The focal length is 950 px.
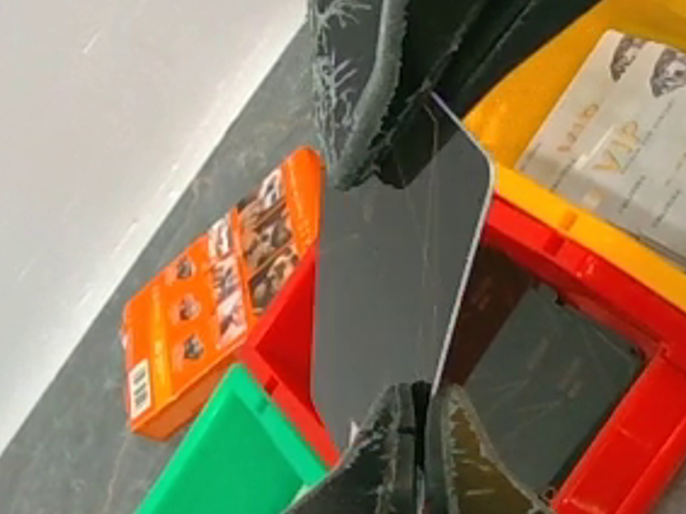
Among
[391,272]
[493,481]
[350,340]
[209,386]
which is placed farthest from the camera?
[209,386]

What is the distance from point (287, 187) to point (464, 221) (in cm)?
43.1

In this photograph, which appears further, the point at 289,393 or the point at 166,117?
the point at 166,117

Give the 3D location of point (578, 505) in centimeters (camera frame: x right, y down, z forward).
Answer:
(8.0, 8.5, 31.5)

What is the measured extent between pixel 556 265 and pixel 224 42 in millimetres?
428

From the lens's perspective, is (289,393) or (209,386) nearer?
(289,393)

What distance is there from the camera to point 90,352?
27.57 inches

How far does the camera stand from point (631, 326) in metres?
0.327

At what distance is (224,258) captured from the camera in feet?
1.881

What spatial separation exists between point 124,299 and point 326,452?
1.209ft

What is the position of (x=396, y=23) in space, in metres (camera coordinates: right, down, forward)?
(0.007, -0.029, 0.117)

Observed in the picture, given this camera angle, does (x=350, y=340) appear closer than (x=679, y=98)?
Yes

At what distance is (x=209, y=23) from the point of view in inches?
26.72

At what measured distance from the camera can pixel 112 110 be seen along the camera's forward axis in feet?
2.235

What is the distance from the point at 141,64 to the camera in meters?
0.673

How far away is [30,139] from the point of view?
66.8cm

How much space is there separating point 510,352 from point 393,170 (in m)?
0.270

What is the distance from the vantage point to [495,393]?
400 millimetres

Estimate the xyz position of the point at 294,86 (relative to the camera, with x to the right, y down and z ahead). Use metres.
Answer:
(-0.031, -0.114, 0.647)

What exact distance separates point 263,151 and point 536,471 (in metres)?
0.340

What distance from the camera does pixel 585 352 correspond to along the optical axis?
0.375m

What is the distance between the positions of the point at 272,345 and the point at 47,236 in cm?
34.0

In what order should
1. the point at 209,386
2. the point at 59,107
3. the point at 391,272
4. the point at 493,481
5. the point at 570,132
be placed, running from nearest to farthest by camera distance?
the point at 493,481 → the point at 391,272 → the point at 570,132 → the point at 209,386 → the point at 59,107
